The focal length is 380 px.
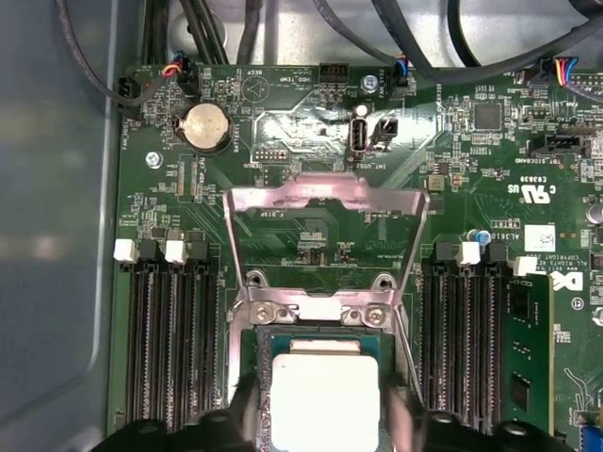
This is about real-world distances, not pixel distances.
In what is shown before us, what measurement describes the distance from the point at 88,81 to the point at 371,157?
4.69 inches

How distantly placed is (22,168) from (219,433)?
0.098 m

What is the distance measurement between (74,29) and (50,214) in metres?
0.070

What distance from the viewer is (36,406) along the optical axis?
0.401 feet

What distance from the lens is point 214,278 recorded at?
0.526 ft

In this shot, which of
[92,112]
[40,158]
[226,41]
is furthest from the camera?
[226,41]

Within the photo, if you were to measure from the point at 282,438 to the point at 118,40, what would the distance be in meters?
0.184

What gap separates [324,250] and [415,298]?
0.142 ft

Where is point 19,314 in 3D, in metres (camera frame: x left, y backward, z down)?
(0.087, -0.114, 0.026)

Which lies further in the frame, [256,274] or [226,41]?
[226,41]

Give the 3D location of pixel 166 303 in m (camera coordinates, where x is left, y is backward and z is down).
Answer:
(0.057, -0.158, 0.031)

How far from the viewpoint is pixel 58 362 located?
13.3 cm

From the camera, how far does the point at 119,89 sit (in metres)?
0.158

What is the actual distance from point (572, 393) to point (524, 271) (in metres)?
0.063

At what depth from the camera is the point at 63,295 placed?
0.135m

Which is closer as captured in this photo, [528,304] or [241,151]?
[528,304]

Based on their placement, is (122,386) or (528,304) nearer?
(528,304)

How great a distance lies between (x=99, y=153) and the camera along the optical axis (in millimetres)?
155

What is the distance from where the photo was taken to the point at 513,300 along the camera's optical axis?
5.74 inches

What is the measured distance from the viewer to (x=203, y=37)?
0.585 ft

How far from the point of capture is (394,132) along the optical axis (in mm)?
155

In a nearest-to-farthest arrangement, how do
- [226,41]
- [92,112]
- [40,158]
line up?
[40,158]
[92,112]
[226,41]

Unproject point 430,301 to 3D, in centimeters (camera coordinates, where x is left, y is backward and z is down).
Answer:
(-5.5, -15.7, 3.0)
